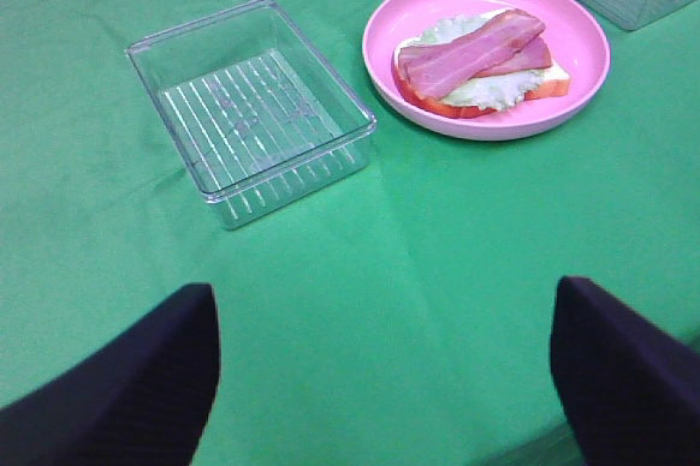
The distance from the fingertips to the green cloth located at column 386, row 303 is 278 millimetres.
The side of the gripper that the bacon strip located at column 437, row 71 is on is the right.
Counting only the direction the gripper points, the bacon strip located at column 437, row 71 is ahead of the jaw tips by 388 millimetres.
